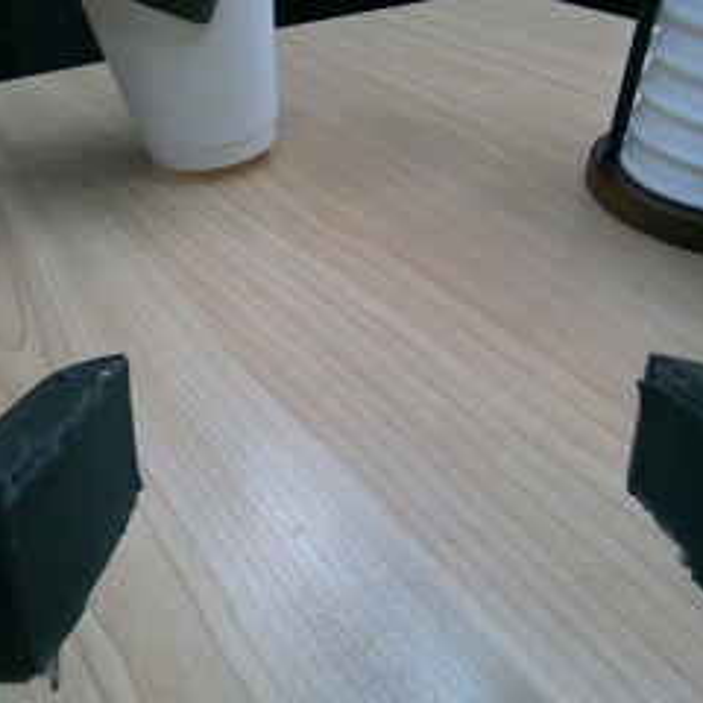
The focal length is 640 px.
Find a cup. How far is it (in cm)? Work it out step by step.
Pixel: (191, 68)
Endpoints: (118, 84), (276, 84)
Apparent span = 276 − 118 = 158 px
Real span ≈ 6.6 cm
Distance from the camera = focal length × real span / apparent span = 640 × 6.6 / 158 = 26.7 cm
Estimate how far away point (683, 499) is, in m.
0.085
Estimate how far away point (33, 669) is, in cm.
6.6
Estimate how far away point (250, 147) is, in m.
0.280
